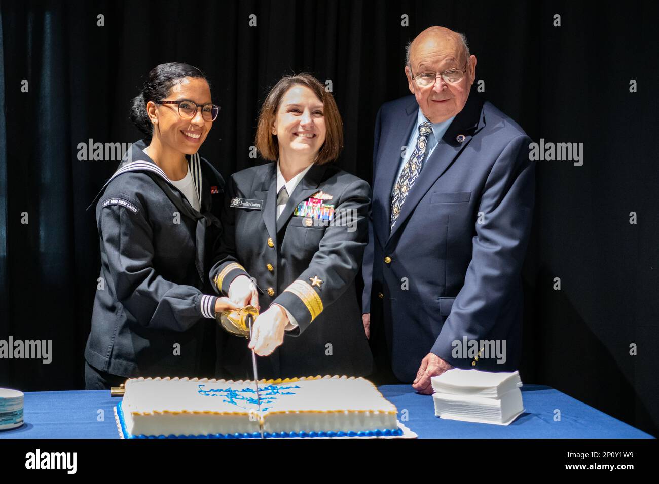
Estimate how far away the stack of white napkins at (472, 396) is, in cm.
208.8
